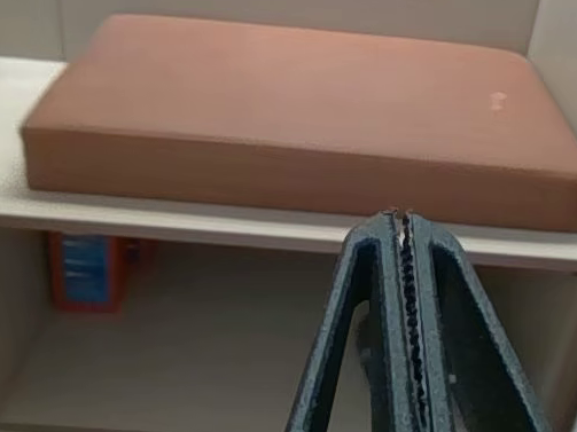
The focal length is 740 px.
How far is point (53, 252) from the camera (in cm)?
119.7
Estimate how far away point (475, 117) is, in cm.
99.3
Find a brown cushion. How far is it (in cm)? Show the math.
Pixel: (203, 111)
Edge pixels: (40, 98), (575, 141)
Apparent size = √((575 − 40)² + (141 − 98)²) = 537 px
Actual size ≈ 68.1 cm
Distance from the camera = focal length × actual size ÷ apparent size = 740 × 68.1 ÷ 537 = 93.8 cm
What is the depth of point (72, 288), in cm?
123.7
